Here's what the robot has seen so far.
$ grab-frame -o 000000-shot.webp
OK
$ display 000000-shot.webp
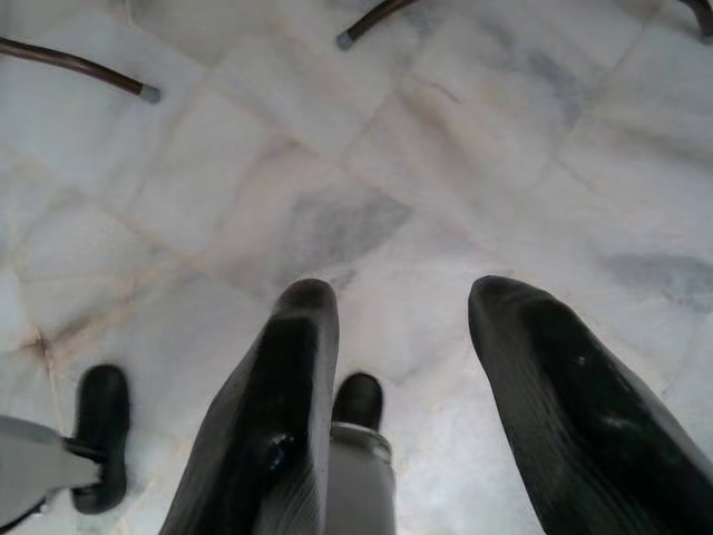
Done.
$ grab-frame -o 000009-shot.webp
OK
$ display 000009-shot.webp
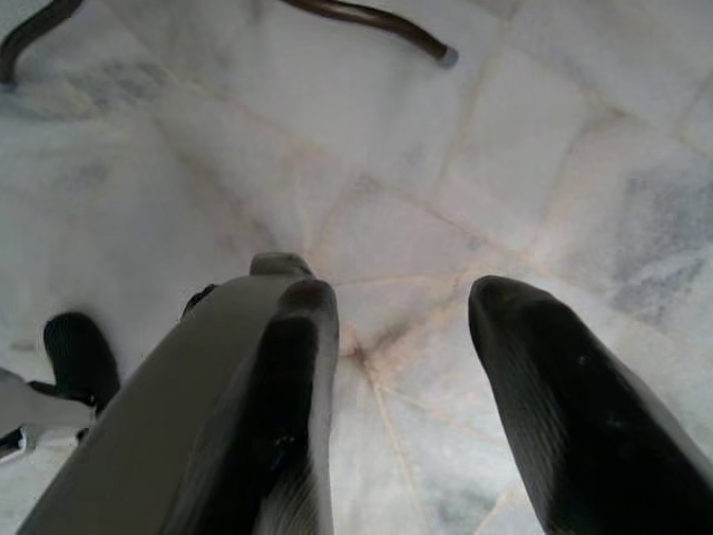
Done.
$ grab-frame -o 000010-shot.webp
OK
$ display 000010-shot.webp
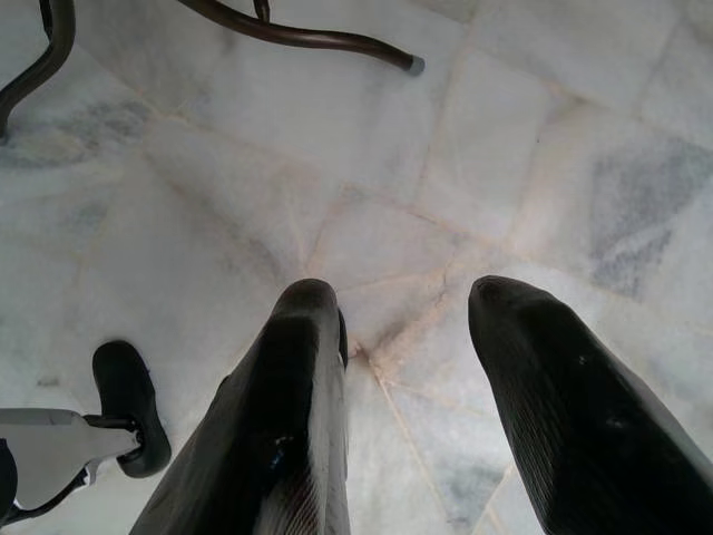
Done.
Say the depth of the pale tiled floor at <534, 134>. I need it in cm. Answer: approximately 66.7cm
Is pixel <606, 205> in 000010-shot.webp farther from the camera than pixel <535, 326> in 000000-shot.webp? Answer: yep
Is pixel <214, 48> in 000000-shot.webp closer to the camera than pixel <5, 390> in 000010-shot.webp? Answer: nope
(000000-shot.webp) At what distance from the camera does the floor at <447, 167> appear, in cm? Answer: approximately 72.9cm
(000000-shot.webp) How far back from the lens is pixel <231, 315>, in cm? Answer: approximately 68.2cm
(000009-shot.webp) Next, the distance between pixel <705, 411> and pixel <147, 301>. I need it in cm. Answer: approximately 77.2cm
